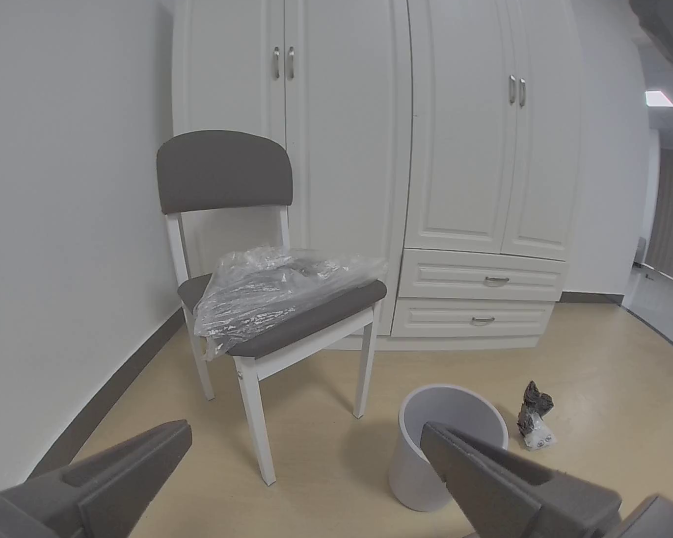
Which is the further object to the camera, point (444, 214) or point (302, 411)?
point (444, 214)

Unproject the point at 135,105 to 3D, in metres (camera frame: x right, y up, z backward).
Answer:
(-0.735, 0.663, -0.711)

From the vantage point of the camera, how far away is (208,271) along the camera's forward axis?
0.889 m

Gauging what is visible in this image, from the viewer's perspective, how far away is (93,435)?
0.460 metres

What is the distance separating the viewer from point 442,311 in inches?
38.54

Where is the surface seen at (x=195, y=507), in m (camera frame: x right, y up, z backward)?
(-0.313, -0.546, -0.372)

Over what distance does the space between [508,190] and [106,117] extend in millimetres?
1415

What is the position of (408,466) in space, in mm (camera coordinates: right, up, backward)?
(152, -375, -402)

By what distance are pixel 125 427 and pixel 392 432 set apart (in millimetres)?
836

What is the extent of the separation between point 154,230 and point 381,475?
121.7 cm

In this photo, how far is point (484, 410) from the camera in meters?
0.471

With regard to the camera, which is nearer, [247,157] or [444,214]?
[247,157]

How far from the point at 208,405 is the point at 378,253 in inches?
30.61

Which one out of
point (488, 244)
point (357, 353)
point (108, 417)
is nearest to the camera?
point (108, 417)

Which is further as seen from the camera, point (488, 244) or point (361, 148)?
point (488, 244)

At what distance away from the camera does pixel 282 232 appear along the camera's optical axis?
2.584ft

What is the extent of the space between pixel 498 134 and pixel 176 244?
3.484 feet

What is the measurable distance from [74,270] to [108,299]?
17.3cm

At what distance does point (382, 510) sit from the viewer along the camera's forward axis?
42.6cm

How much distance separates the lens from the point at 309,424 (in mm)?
664

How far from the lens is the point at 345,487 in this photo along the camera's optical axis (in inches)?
18.89

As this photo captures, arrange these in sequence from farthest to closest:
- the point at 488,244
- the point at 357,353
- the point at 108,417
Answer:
the point at 357,353, the point at 488,244, the point at 108,417

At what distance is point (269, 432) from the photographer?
620 millimetres
